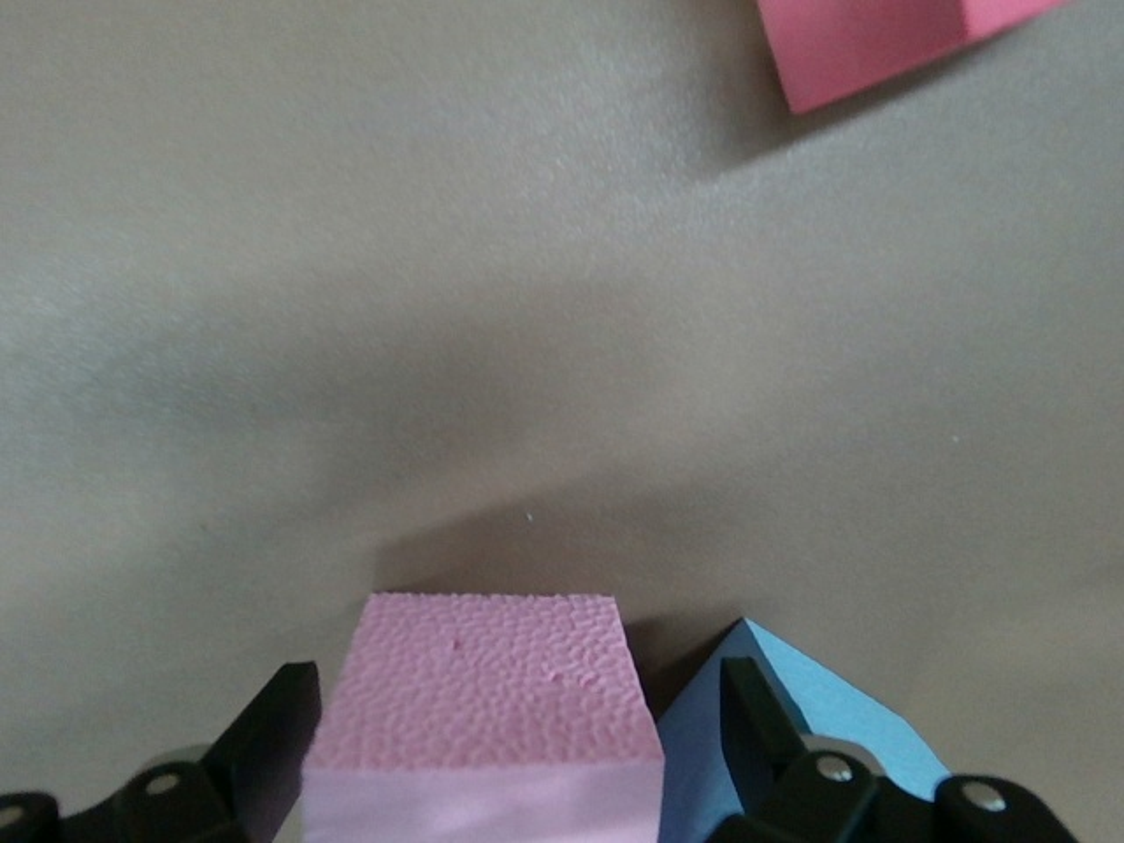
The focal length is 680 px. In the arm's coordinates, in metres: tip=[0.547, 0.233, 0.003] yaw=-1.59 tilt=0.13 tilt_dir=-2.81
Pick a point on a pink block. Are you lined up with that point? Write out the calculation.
Pink block: at (483, 705)
Spot straight below the gripper: (521, 654)
Offset right in the picture ≈ -0.006 m
Offset up in the picture ≈ 0.016 m (as if seen from straight overhead; perspective puts the point's pixel below the landing spot)
Picture right, in the arm's axes = (cos(yaw), sin(yaw)) = (cos(-1.59), sin(-1.59)) = (-0.019, -1.000)
Picture up, in the arm's axes = (-sin(yaw), cos(yaw)) = (1.000, -0.019)
Move = offset right * picture right + offset up * picture up = -0.006 * (-0.019, -1.000) + 0.016 * (1.000, -0.019) = (0.016, 0.006) m
New position = tip + move = (0.547, 0.233) + (0.016, 0.006) = (0.563, 0.239) m
Distance to move = sqrt(0.016^2 + 0.006^2) = 0.017 m
Lined up (within 0.02 m)? 0.017 < 0.02, so yes
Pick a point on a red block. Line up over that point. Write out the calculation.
Red block: at (896, 44)
Spot straight below the gripper: (521, 654)
Offset right in the picture ≈ 0.062 m
Offset up in the picture ≈ 0.129 m
Picture right, in the arm's axes = (cos(yaw), sin(yaw)) = (cos(-1.59), sin(-1.59)) = (-0.019, -1.000)
Picture up, in the arm's axes = (-sin(yaw), cos(yaw)) = (1.000, -0.019)
Move = offset right * picture right + offset up * picture up = 0.062 * (-0.019, -1.000) + 0.129 * (1.000, -0.019) = (0.128, -0.064) m
New position = tip + move = (0.547, 0.233) + (0.128, -0.064) = (0.675, 0.169) m
Distance to move = sqrt(0.128^2 + (-0.064)^2) = 0.143 m
Lined up already (within 0.02 m)? 0.143 >= 0.02, so no
